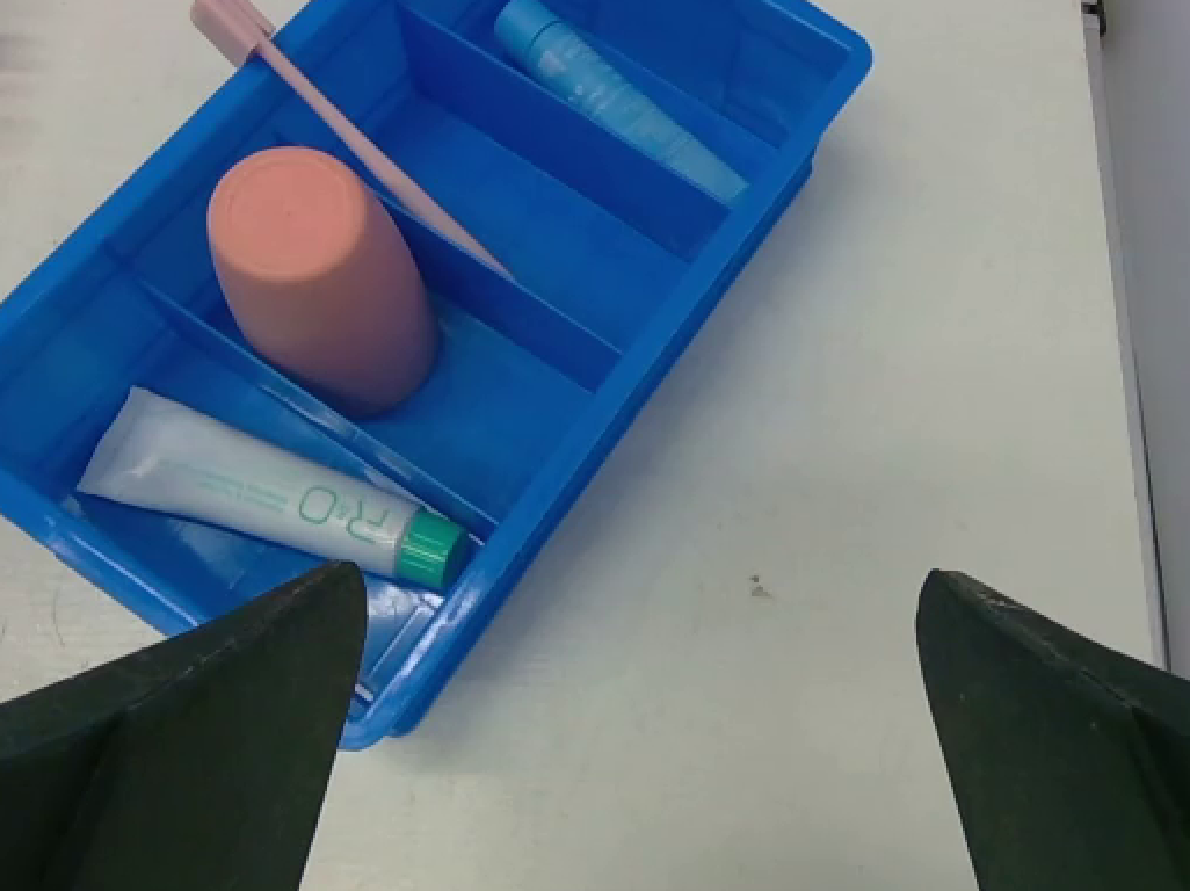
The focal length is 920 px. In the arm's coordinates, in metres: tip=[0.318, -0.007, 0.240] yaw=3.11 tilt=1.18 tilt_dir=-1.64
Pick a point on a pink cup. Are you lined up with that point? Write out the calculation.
Pink cup: pixel (323, 288)
Going straight down, the gripper lands at: (592, 693)
Offset right in the image ≈ -0.098 m
Offset up in the image ≈ 0.125 m
Image right, in the arm's axes = (cos(yaw), sin(yaw)) = (cos(3.11), sin(3.11)) = (-1.000, 0.032)
Image up, in the arm's axes = (-sin(yaw), cos(yaw)) = (-0.032, -1.000)
Move = offset right · image right + offset up · image up = -0.098 · (-1.000, 0.032) + 0.125 · (-0.032, -1.000) = (0.094, -0.128) m
Goal = tip + move = (0.318, -0.007) + (0.094, -0.128) = (0.412, -0.135) m
Distance to move = √(0.094² + (-0.128)²) = 0.159 m
Lined up (within 0.02 m)? 0.159 ≥ 0.02, so no
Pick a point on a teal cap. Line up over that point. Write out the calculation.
Teal cap: pixel (437, 546)
Going straight down, the gripper lands at: (592, 693)
Offset right in the image ≈ -0.063 m
Offset up in the image ≈ 0.052 m
Image right, in the arm's axes = (cos(yaw), sin(yaw)) = (cos(3.11), sin(3.11)) = (-1.000, 0.032)
Image up, in the arm's axes = (-sin(yaw), cos(yaw)) = (-0.032, -1.000)
Move = offset right · image right + offset up · image up = -0.063 · (-1.000, 0.032) + 0.052 · (-0.032, -1.000) = (0.061, -0.054) m
Goal = tip + move = (0.318, -0.007) + (0.061, -0.054) = (0.379, -0.061) m
Distance to move = √(0.061² + (-0.054)²) = 0.081 m
Already lined up (within 0.02 m)? 0.081 ≥ 0.02, so no
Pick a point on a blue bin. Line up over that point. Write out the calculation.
Blue bin: pixel (622, 254)
Going straight down, the gripper lands at: (592, 693)
Offset right in the image ≈ 0.009 m
Offset up in the image ≈ 0.202 m
Image right, in the arm's axes = (cos(yaw), sin(yaw)) = (cos(3.11), sin(3.11)) = (-1.000, 0.032)
Image up, in the arm's axes = (-sin(yaw), cos(yaw)) = (-0.032, -1.000)
Move = offset right · image right + offset up · image up = 0.009 · (-1.000, 0.032) + 0.202 · (-0.032, -1.000) = (-0.015, -0.202) m
Goal = tip + move = (0.318, -0.007) + (-0.015, -0.202) = (0.303, -0.209) m
Distance to move = √((-0.015)² + (-0.202)²) = 0.203 m
Already lined up (within 0.02 m)? 0.203 ≥ 0.02, so no
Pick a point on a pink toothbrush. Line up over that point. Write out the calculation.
Pink toothbrush: pixel (226, 17)
Going straight down, the gripper lands at: (592, 693)
Offset right in the image ≈ -0.146 m
Offset up in the image ≈ 0.234 m
Image right, in the arm's axes = (cos(yaw), sin(yaw)) = (cos(3.11), sin(3.11)) = (-1.000, 0.032)
Image up, in the arm's axes = (-sin(yaw), cos(yaw)) = (-0.032, -1.000)
Move = offset right · image right + offset up · image up = -0.146 · (-1.000, 0.032) + 0.234 · (-0.032, -1.000) = (0.139, -0.239) m
Goal = tip + move = (0.318, -0.007) + (0.139, -0.239) = (0.457, -0.246) m
Distance to move = √(0.139² + (-0.239)²) = 0.276 m
Already lined up (within 0.02 m)? 0.276 ≥ 0.02, so no
